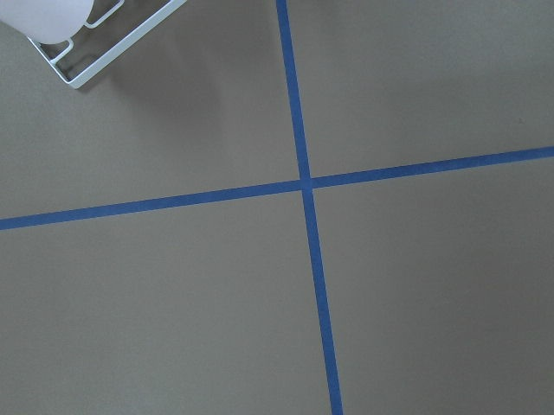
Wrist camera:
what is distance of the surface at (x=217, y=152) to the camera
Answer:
about 14.9 inches
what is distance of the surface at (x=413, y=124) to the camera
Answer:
about 14.8 inches
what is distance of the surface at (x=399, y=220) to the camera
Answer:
about 14.6 inches
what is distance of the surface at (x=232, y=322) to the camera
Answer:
about 14.6 inches
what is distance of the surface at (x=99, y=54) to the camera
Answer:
about 15.1 inches
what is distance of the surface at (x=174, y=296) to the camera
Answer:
about 14.7 inches
